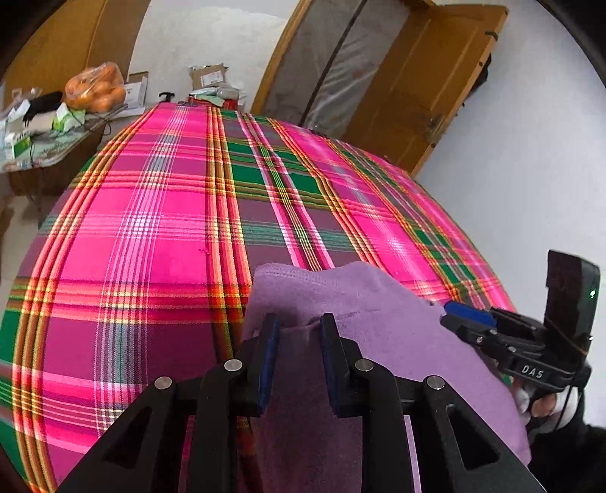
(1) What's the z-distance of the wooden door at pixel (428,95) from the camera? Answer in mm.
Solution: Around 892 millimeters.
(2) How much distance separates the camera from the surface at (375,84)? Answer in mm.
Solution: Around 1393 millimeters.
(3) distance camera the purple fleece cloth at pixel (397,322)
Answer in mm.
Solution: Around 153 millimeters.
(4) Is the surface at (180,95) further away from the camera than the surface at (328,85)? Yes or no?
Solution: No.
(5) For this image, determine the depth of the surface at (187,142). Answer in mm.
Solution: Around 260 millimeters.
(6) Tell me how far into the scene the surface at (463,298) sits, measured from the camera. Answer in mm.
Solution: Around 268 millimeters.
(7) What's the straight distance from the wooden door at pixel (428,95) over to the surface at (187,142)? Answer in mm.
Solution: Around 1286 millimeters.
